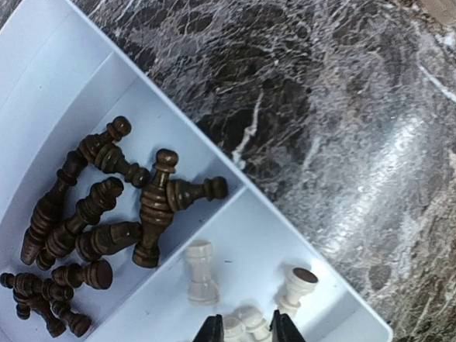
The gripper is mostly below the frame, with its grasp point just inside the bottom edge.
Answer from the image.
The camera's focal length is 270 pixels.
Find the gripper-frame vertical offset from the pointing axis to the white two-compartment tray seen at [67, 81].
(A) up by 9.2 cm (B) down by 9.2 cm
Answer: A
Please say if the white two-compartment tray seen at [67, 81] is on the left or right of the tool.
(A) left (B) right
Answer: A
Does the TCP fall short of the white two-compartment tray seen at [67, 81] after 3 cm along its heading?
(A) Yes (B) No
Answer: A
